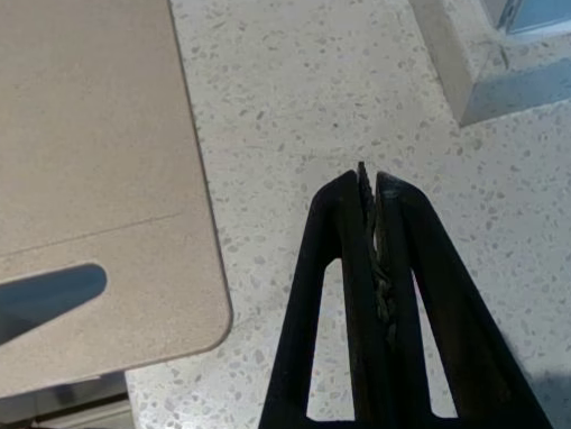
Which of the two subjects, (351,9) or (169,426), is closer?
(169,426)

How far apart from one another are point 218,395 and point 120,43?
0.584 ft

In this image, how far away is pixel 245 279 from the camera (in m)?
0.312

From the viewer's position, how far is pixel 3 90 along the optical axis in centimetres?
34.9

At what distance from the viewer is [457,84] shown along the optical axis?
31.6cm

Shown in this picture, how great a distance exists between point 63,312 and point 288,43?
16.4 centimetres

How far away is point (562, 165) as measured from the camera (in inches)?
12.64

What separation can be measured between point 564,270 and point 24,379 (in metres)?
0.234

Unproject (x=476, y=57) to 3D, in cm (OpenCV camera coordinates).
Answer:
(7.8, -6.5, 29.4)

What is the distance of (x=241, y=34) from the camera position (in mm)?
353

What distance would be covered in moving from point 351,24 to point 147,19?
4.01 inches

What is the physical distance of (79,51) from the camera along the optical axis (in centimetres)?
35.4

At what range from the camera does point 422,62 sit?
342mm

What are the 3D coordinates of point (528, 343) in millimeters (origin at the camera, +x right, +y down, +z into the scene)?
(101, 54, 295)

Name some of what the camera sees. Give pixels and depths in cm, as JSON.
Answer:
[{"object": "counter", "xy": [569, 286], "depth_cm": 30.2}]

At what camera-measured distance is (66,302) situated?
1.025 feet
